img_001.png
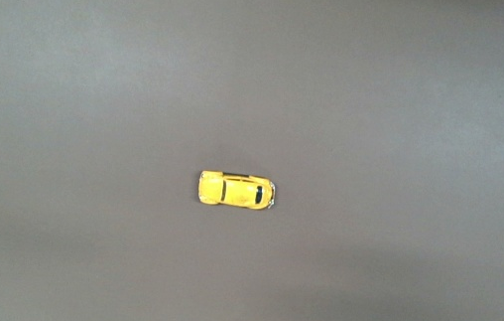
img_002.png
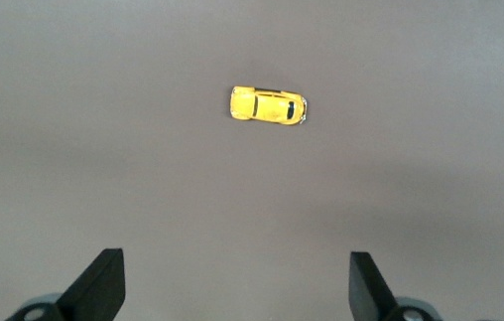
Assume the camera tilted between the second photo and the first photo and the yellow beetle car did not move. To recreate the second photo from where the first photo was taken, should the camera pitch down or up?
Down.
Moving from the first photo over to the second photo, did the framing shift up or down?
Down.
